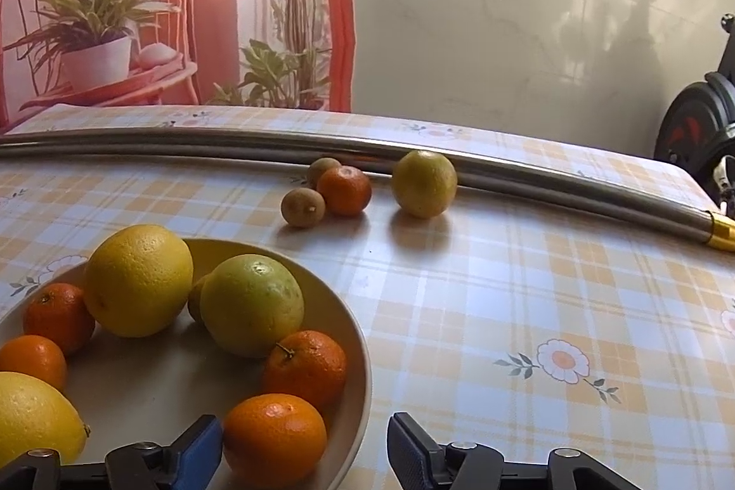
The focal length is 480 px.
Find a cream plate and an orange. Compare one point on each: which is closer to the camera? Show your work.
Cream plate: pixel (130, 388), depth ≈ 21.4 cm
Orange: pixel (275, 434), depth ≈ 15.5 cm
Depths: 15.5 < 21.4
Answer: orange
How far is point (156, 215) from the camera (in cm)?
33.7
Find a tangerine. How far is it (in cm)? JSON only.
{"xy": [35, 357], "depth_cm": 18.9}
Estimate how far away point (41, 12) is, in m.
0.583
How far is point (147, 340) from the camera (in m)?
0.236
